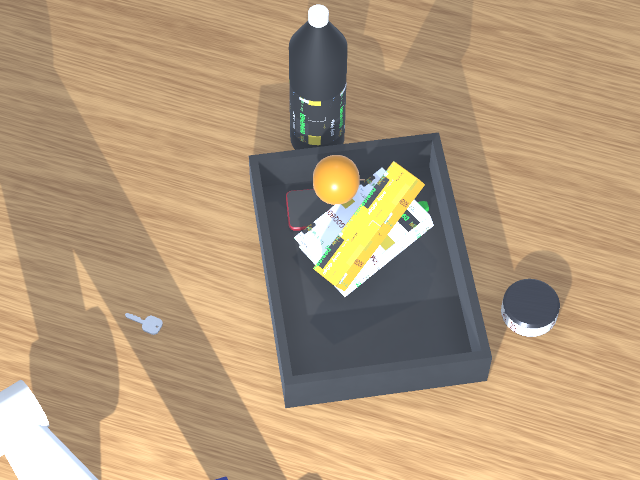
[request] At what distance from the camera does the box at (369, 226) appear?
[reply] 7.5 feet.
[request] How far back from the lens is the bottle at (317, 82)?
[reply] 7.7 feet.
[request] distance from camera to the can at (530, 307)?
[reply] 7.6 feet.
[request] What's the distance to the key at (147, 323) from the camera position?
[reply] 7.7 feet.
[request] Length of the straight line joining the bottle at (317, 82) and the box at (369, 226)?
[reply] 0.8 feet.
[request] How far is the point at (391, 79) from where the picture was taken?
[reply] 8.5 feet.
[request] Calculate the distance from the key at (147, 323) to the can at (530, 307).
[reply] 1.9 feet.
